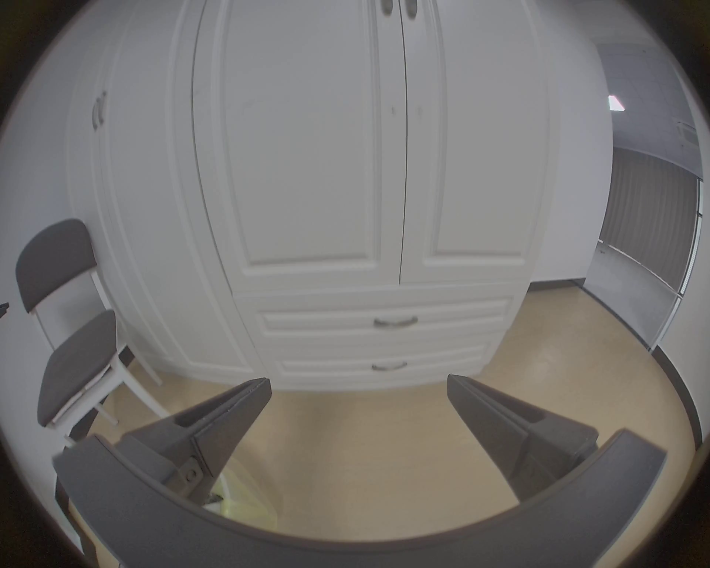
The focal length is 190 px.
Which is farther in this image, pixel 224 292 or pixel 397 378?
pixel 397 378

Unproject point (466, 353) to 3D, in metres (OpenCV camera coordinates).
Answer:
(0.373, 0.230, 0.563)

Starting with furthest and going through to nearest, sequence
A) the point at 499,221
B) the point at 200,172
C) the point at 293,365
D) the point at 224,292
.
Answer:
the point at 293,365 → the point at 224,292 → the point at 499,221 → the point at 200,172

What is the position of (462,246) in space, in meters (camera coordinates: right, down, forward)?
(0.235, -0.083, 0.379)

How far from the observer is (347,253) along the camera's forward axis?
38.2cm

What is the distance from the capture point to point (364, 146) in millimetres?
284

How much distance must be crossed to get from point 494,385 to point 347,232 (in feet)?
2.621

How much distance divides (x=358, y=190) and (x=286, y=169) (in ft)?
0.441

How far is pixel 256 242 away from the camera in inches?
14.18

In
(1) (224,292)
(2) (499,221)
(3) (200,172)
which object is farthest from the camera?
(1) (224,292)

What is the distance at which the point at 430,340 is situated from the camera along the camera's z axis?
513 mm

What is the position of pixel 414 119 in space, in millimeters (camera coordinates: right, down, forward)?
(103, -281, 258)

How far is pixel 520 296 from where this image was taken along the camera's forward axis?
0.449 m

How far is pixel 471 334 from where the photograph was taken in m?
0.514

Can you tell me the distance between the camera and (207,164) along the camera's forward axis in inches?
10.75

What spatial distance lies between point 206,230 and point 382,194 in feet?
1.215

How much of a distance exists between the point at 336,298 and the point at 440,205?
29.1cm

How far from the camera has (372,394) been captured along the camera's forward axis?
2.097 ft

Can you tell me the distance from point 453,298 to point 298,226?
1.279 feet

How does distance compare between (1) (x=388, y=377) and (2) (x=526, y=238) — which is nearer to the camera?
(2) (x=526, y=238)

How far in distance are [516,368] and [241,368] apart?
1.109 meters

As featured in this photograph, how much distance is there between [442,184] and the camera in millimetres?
316

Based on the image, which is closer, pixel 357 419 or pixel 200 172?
pixel 200 172
